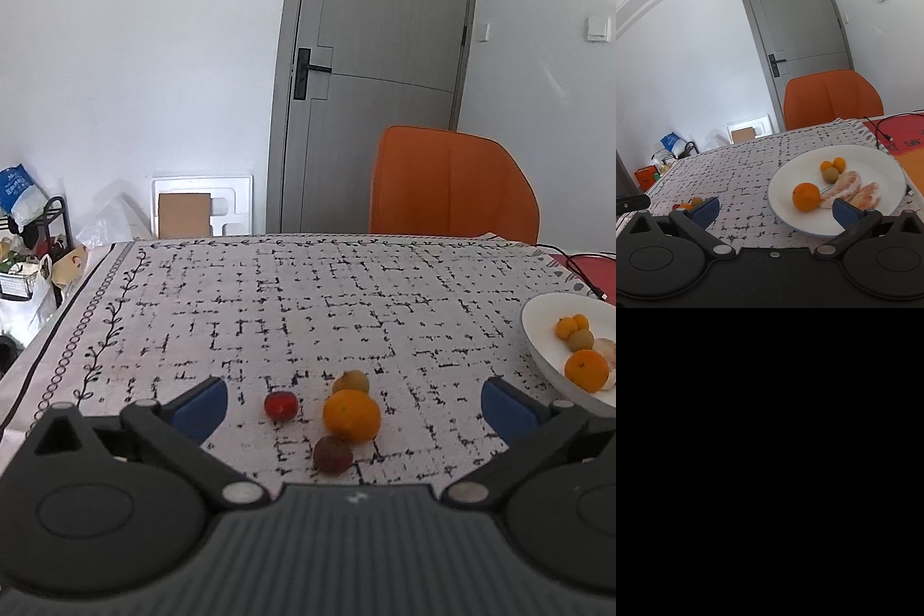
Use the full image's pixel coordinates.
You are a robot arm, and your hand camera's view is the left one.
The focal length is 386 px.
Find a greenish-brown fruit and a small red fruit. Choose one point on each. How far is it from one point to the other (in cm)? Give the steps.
Greenish-brown fruit: at (352, 382), depth: about 27.3 cm
Small red fruit: at (281, 405), depth: about 25.1 cm
Difference in the image plane: about 4.9 cm
Depth difference = 27.3 - 25.1 = 2.2 cm
Total distance = sqrt(difference in the image plane^2 + depth difference^2) = sqrt(4.9^2 + 2.2^2) = 5.4 cm
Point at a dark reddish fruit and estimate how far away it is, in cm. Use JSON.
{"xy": [333, 455], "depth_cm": 21.9}
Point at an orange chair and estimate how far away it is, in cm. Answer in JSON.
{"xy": [451, 186], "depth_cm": 88.7}
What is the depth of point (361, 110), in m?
1.601
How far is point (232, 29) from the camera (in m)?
1.280
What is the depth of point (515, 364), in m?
0.343
